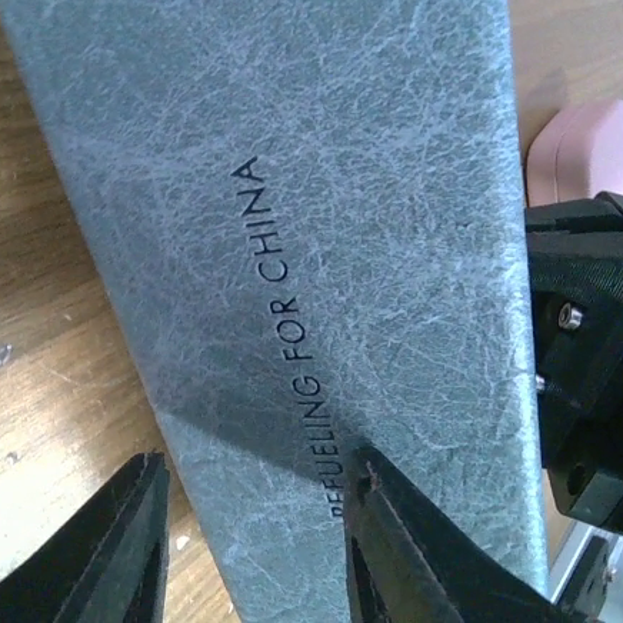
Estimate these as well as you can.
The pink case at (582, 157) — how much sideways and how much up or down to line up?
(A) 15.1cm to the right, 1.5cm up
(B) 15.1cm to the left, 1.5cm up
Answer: (A) 15.1cm to the right, 1.5cm up
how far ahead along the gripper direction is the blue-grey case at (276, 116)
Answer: 0.7cm.
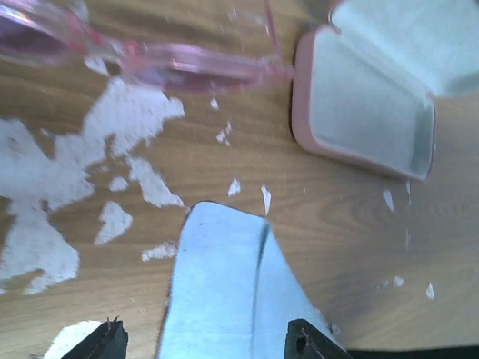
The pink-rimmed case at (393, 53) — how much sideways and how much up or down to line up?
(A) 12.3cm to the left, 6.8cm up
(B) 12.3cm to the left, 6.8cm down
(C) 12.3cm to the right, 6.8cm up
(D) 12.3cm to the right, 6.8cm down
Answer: (C) 12.3cm to the right, 6.8cm up
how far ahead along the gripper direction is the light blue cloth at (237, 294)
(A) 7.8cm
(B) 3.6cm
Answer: (A) 7.8cm
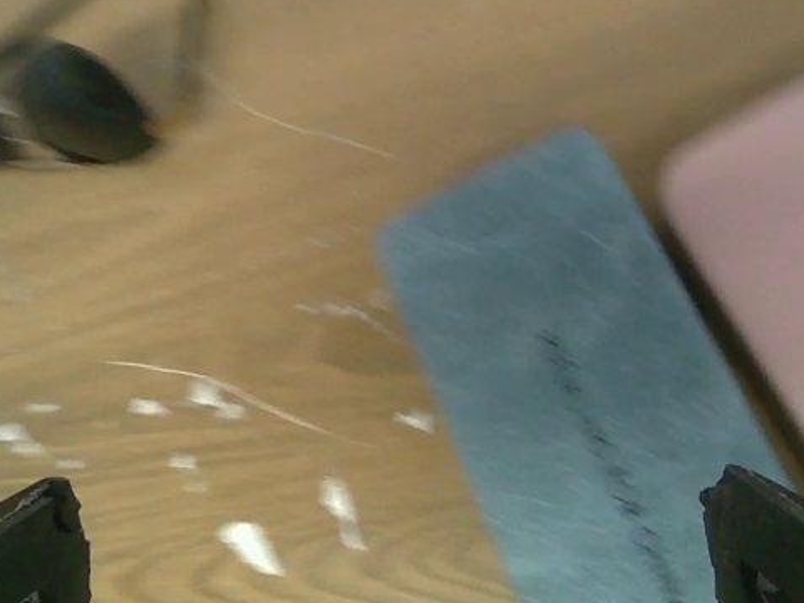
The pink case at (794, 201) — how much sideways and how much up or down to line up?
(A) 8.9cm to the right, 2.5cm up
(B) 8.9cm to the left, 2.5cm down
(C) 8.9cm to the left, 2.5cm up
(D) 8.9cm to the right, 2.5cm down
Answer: (A) 8.9cm to the right, 2.5cm up
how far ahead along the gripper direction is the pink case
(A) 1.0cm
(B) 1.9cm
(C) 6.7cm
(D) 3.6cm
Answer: (C) 6.7cm
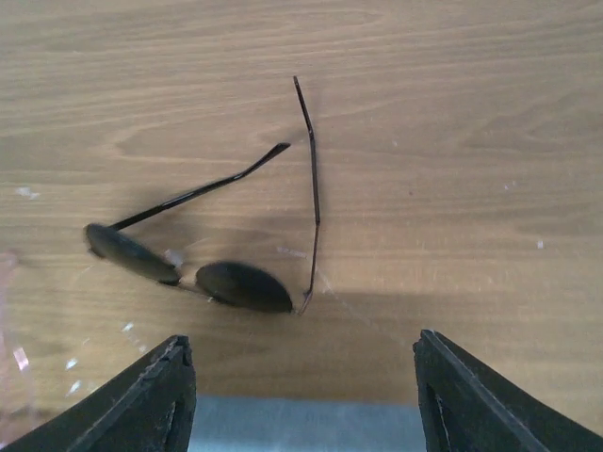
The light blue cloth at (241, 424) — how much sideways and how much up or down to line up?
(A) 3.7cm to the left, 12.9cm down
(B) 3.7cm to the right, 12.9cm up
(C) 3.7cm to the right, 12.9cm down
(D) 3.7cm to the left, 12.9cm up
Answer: (A) 3.7cm to the left, 12.9cm down
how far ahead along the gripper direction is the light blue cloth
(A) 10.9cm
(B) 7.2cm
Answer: (B) 7.2cm
